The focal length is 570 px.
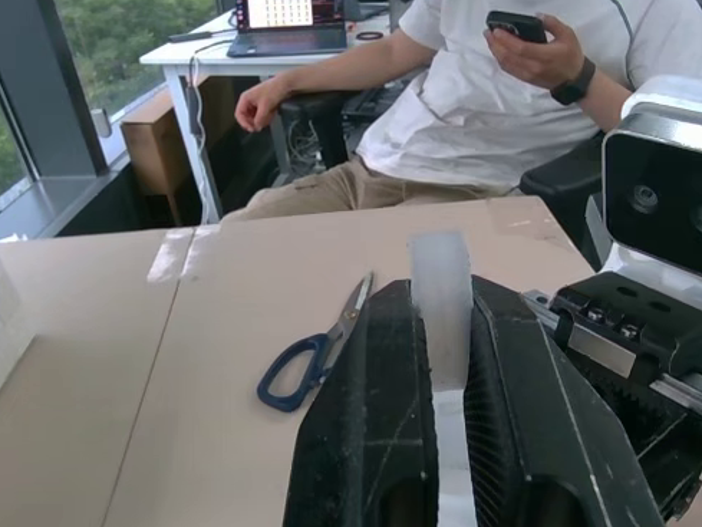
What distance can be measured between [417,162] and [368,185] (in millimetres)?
94

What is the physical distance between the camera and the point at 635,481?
0.187 feet

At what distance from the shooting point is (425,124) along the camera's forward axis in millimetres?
981

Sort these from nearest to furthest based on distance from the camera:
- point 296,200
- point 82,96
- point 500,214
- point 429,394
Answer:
point 429,394 < point 500,214 < point 296,200 < point 82,96

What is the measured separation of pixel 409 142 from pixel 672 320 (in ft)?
2.900

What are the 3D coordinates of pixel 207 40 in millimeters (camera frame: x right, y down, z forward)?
(-386, -603, 1548)

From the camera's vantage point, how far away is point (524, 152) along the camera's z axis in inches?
37.11

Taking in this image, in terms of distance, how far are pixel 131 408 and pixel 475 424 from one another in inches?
13.63

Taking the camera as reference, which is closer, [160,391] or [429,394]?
[429,394]

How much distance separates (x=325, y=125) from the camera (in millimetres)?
1149

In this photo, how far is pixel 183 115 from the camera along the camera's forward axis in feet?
5.056

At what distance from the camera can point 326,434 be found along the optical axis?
6.4cm

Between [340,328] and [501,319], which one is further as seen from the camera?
[340,328]

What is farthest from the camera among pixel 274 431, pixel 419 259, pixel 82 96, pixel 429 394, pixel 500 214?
pixel 82 96

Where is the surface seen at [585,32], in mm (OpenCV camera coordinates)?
(370, -367, 870)

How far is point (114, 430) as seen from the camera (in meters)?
0.358

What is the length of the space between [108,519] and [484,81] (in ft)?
2.740

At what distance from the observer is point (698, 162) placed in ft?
0.411

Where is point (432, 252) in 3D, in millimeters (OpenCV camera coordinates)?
(13, -2, 90)

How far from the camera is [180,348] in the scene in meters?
0.420

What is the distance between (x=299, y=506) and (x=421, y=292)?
37 millimetres

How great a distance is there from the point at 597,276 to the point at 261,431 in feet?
0.814

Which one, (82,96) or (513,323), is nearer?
(513,323)
